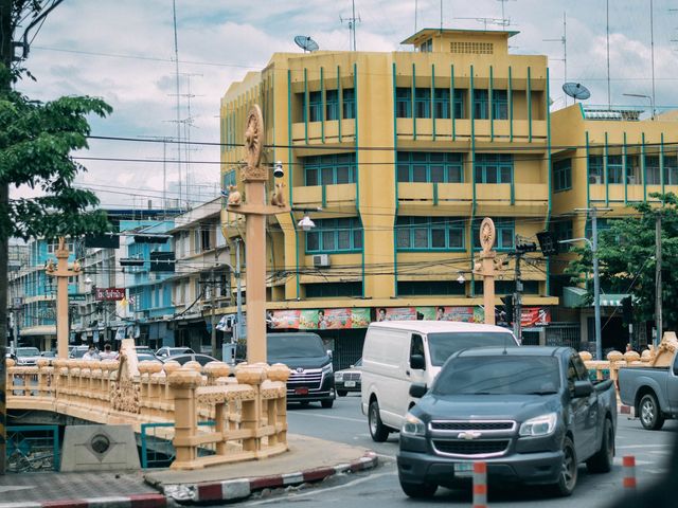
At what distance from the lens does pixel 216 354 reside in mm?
73188

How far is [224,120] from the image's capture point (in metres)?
72.1

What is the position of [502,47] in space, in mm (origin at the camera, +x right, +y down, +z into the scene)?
(8891, -11251, 65250)

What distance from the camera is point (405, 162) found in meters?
62.5

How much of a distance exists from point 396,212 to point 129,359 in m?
36.9

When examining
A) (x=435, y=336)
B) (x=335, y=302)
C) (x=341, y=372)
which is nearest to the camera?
(x=435, y=336)

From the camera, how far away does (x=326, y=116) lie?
2483 inches

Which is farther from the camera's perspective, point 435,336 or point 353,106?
point 353,106

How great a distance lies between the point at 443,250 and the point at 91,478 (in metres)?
48.2

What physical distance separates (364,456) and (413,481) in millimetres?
4744

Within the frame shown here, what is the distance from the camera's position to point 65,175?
14328mm

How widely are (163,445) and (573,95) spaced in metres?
48.9

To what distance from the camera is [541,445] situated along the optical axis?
40.7 feet

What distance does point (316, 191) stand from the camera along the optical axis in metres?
62.2

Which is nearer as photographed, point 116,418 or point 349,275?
point 116,418

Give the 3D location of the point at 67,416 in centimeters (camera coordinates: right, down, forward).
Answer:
(-790, 473, 3494)

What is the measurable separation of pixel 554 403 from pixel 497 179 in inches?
2028

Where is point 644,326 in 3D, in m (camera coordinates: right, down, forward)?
(14.73, 3.50, 57.91)

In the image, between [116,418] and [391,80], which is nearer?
[116,418]

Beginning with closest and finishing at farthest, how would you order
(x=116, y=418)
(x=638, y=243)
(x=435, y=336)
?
(x=435, y=336)
(x=116, y=418)
(x=638, y=243)

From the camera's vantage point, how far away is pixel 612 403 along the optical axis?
52.2ft

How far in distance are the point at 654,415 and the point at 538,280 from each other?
41443mm

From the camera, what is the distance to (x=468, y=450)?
12.4 metres
